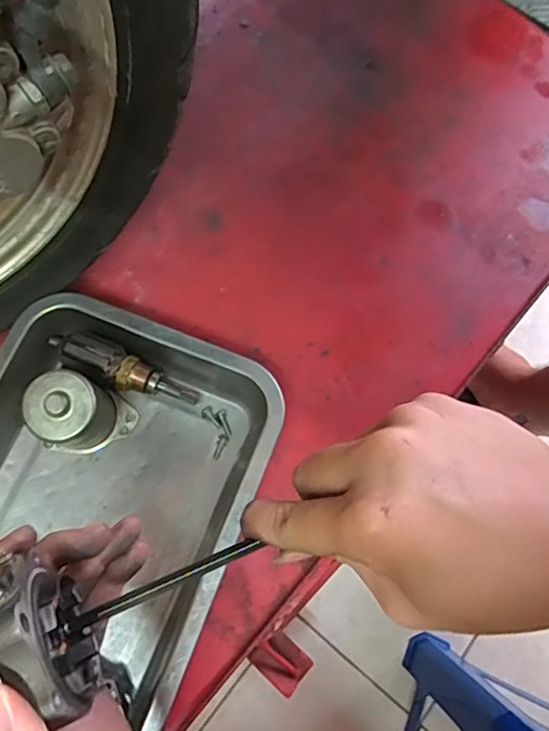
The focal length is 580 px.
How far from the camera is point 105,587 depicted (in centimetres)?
26.7

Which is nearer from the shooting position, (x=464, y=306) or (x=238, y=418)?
(x=238, y=418)

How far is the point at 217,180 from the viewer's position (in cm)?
50.9

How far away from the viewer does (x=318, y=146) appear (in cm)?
52.4

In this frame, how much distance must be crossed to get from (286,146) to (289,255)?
0.110m

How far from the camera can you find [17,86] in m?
0.231

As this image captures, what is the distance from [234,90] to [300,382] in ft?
0.938

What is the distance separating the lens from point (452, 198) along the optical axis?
0.513 m

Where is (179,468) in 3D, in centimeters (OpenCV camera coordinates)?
(-7.2, 7.8, 43.7)

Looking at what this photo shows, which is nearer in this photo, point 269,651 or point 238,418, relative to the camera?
point 238,418

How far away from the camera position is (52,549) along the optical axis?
0.245m

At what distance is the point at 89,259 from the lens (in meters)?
0.428

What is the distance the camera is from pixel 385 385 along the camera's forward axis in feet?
1.532

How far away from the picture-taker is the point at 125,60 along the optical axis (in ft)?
1.049

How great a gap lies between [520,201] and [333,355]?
22.2 cm

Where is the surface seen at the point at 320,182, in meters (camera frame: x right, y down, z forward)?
(0.041, -0.163, 0.513)

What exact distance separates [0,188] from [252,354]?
25.0cm

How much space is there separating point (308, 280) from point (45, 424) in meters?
0.238

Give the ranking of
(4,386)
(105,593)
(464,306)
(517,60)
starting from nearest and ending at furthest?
1. (105,593)
2. (4,386)
3. (464,306)
4. (517,60)

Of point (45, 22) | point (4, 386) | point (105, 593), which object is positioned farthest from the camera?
point (4, 386)

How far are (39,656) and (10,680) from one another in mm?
11

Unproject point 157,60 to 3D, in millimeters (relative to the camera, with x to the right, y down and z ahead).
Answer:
(-67, -174, 327)

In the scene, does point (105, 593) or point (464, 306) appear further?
point (464, 306)
